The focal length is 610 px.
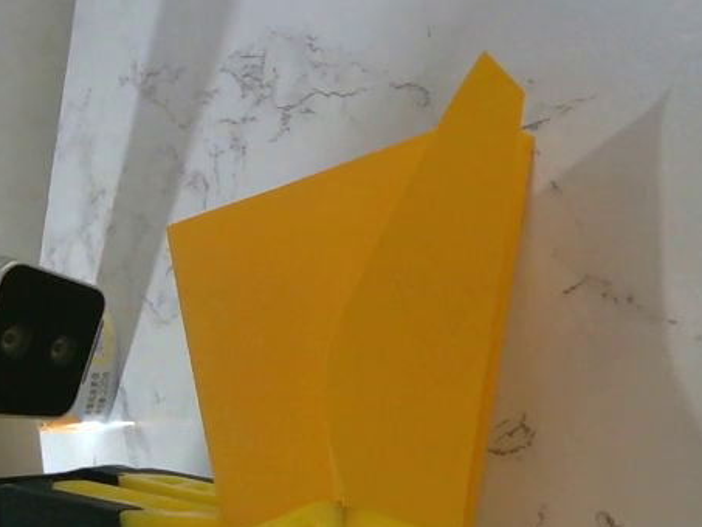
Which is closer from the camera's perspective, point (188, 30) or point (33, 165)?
point (188, 30)

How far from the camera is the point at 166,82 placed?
12.48 inches

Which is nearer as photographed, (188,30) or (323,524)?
(323,524)

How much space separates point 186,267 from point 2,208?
1.603 feet

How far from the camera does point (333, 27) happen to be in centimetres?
20.7

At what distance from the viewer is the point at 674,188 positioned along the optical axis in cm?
11.6

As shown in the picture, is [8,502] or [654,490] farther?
[8,502]

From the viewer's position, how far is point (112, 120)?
0.381 meters

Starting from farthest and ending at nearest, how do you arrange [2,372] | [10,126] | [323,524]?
[10,126] > [2,372] > [323,524]

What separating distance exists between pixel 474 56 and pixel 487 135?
1.62 inches

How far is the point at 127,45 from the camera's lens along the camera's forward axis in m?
0.371

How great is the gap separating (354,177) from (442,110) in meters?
0.053

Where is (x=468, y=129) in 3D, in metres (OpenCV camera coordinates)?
(0.024, -0.027, 0.126)

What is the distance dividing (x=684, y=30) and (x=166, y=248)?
0.775 feet

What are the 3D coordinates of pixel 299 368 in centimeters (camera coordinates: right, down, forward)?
(-1.0, 2.1, 12.1)

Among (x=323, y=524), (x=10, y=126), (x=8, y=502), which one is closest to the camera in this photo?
(x=323, y=524)

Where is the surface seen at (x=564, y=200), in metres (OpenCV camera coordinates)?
(0.046, -0.013, 0.133)

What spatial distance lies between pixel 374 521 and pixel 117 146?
338mm

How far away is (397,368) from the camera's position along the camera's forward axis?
0.400 feet

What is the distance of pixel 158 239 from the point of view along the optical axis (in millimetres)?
303

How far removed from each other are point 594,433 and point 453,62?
9.9 cm

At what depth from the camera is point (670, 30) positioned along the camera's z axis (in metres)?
0.121

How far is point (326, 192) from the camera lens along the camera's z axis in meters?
0.123
